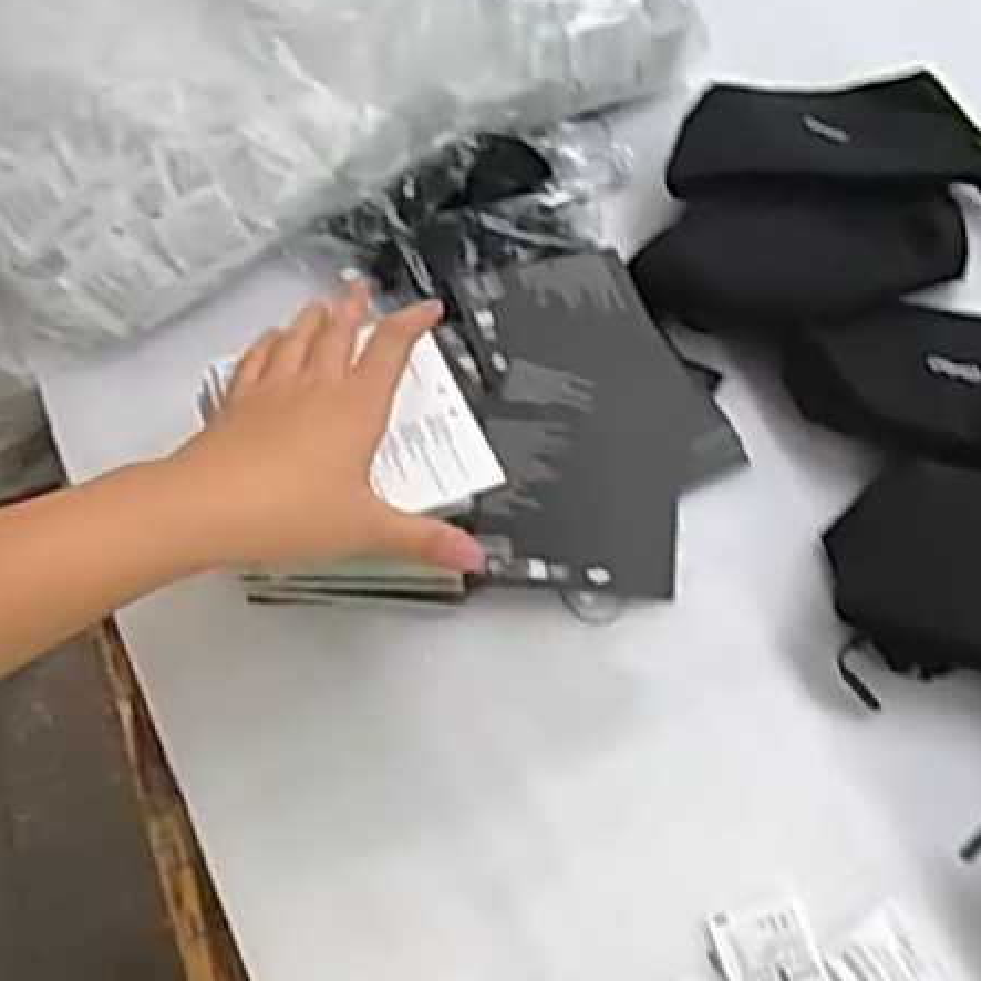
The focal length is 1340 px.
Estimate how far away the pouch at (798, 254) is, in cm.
73.3
